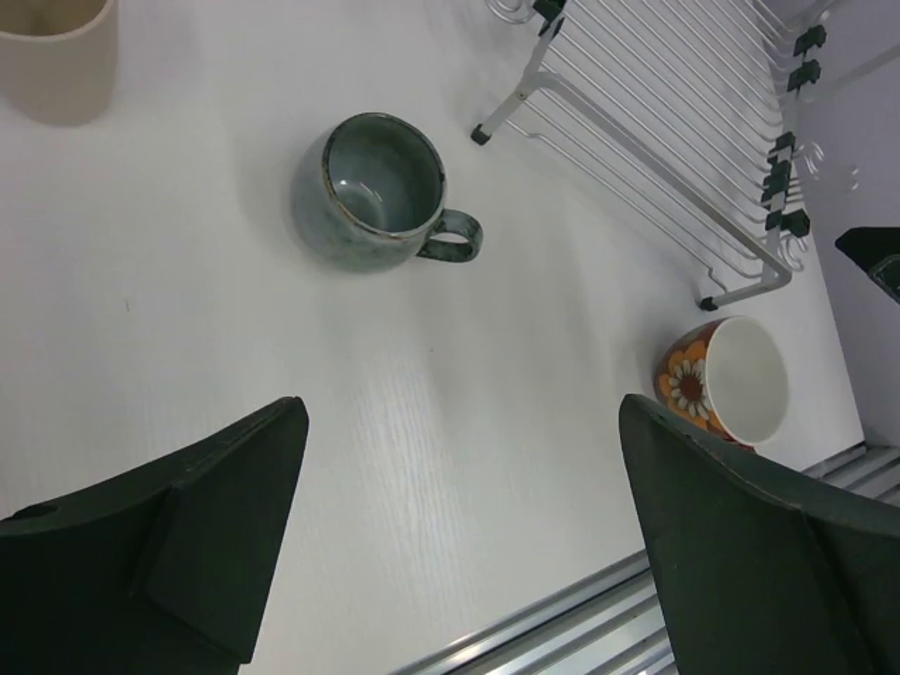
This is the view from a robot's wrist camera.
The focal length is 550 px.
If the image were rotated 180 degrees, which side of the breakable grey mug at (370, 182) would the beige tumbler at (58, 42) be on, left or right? right
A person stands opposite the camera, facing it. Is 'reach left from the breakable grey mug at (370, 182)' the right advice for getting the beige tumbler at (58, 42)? no
